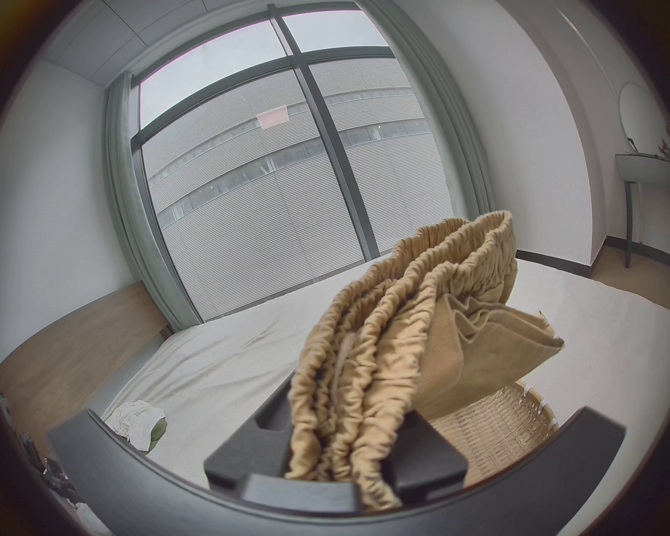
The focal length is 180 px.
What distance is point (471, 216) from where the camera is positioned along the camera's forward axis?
3.472ft

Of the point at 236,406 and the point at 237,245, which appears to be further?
the point at 237,245

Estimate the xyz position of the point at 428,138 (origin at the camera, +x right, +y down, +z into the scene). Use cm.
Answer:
(68.3, -93.8, 104.6)

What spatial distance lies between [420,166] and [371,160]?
36.2 centimetres

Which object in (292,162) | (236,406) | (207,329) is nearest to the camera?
(236,406)

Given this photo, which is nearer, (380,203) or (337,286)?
(337,286)

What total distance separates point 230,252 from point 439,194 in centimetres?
152.8

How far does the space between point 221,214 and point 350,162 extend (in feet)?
3.031

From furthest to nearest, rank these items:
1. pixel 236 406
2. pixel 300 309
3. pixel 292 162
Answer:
pixel 292 162 > pixel 300 309 > pixel 236 406

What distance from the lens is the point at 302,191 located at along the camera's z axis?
3.745 ft

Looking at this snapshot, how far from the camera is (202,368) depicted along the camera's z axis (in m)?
0.542

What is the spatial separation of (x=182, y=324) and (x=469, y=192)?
7.404 feet

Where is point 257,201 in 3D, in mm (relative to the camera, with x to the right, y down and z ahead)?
(-511, -442, 1110)

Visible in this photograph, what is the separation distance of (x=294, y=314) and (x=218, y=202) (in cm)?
94.8

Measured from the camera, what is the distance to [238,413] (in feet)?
1.078

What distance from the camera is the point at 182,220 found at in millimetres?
1044

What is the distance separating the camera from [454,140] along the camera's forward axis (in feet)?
3.077

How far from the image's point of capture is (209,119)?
89.7 cm

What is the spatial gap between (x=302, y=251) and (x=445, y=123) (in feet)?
4.447

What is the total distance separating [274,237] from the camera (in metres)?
1.169

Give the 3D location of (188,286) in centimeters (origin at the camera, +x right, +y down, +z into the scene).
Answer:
(-109.9, 13.5, 112.9)

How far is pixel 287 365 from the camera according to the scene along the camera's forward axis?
17.85 inches

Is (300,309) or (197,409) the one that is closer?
(197,409)
